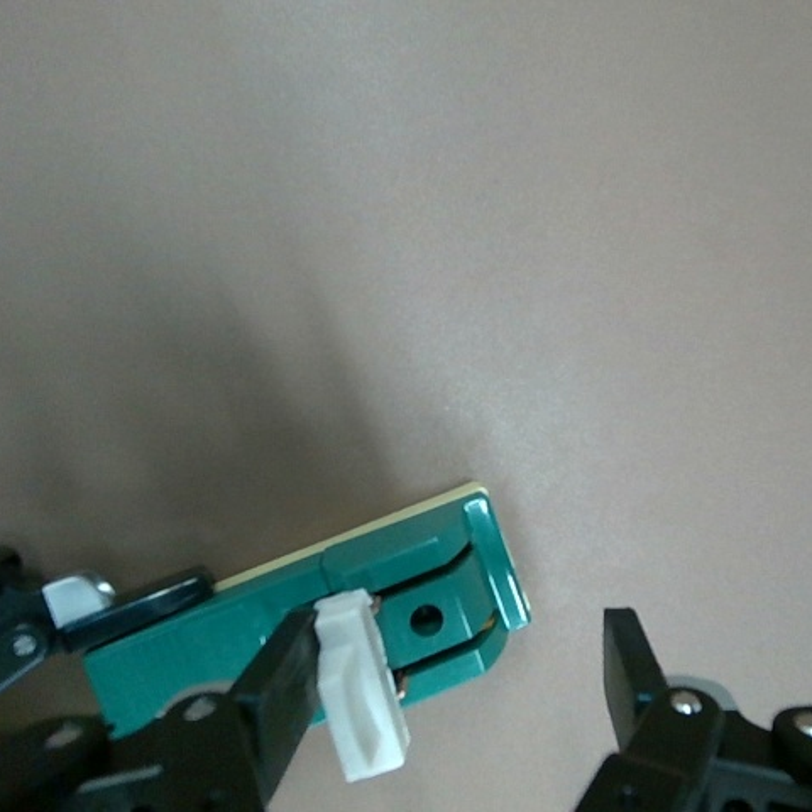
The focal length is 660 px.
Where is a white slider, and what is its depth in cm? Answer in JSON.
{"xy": [359, 685], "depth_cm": 14.3}
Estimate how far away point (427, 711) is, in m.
0.222
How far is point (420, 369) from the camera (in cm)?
21.9
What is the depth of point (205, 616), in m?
0.180
